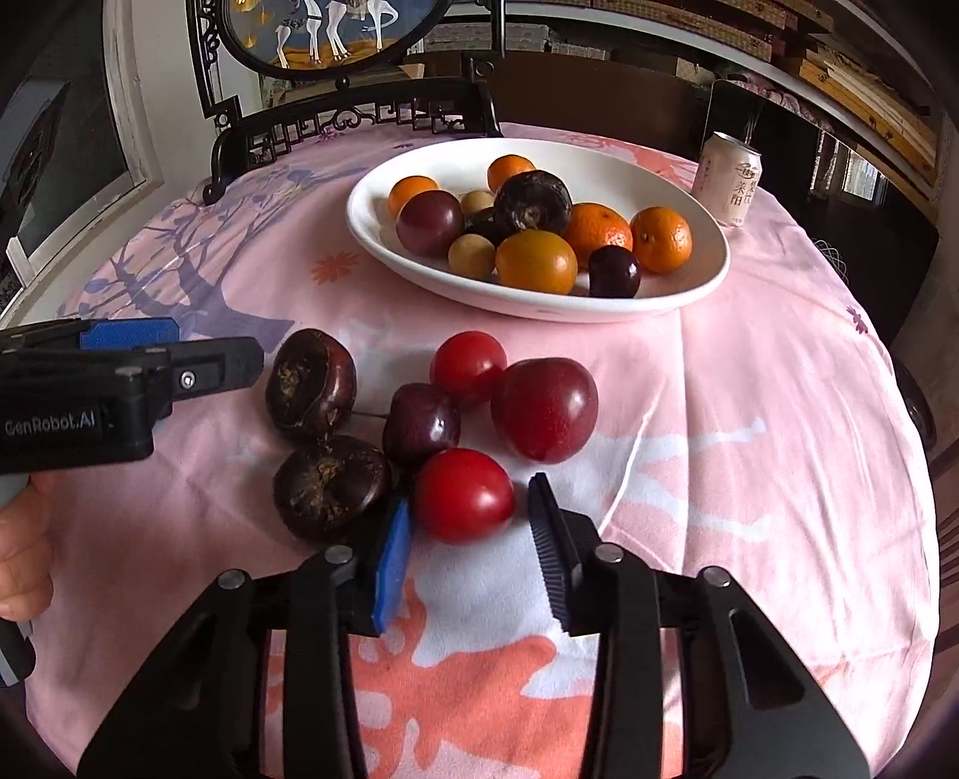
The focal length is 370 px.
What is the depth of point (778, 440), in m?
0.135
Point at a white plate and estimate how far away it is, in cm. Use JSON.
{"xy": [594, 177], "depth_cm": 28.0}
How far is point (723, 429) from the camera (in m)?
0.140
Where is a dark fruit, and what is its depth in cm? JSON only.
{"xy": [311, 388], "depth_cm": 12.5}
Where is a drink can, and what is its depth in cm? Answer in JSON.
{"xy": [730, 166], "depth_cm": 23.4}
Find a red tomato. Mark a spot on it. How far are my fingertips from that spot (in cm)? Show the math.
Where the fingertips would meet: pixel (477, 493), depth ~ 12.9 cm
Red tomato: pixel (464, 498), depth ~ 10.2 cm
Ahead = object depth - fingertip depth = 10.2 - 12.9 = -2.7 cm
Right of the fingertips ~ -0.4 cm
Down from the fingertips ~ -0.6 cm
Straight-line distance = sqrt(ahead**2 + right**2 + down**2) = sqrt((-2.7)**2 + (-0.4)**2 + (-0.6)**2) = 2.8 cm
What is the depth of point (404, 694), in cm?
8.5
